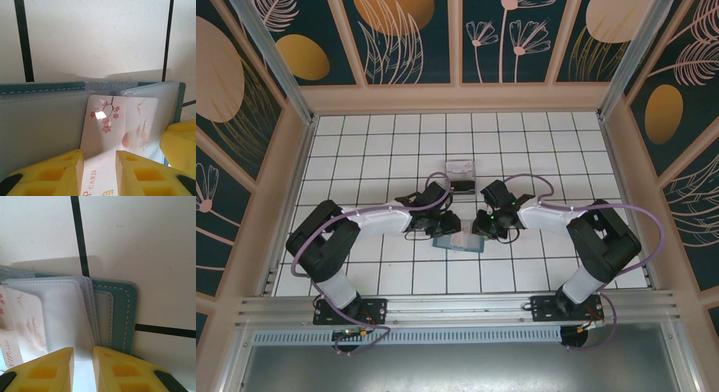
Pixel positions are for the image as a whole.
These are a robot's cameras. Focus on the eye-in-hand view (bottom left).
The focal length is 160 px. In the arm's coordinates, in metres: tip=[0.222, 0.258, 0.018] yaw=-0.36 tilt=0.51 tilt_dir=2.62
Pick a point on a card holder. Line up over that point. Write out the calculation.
Card holder: at (121, 306)
Spot straight below the gripper: (85, 354)
Offset right in the picture ≈ 0.018 m
Offset up in the picture ≈ 0.032 m
Picture right, in the arm's axes = (cos(yaw), sin(yaw)) = (cos(-0.36), sin(-0.36)) = (0.936, -0.352)
Picture up, in the arm's axes = (-sin(yaw), cos(yaw)) = (0.352, 0.936)
Move = offset right · picture right + offset up · picture up = 0.018 · (0.936, -0.352) + 0.032 · (0.352, 0.936) = (0.028, 0.024) m
Goal = tip + move = (0.222, 0.258) + (0.028, 0.024) = (0.250, 0.282) m
Length of the move = √(0.028² + 0.024²) = 0.037 m
Lined up to begin with (within 0.02 m)? 0.037 ≥ 0.02, so no
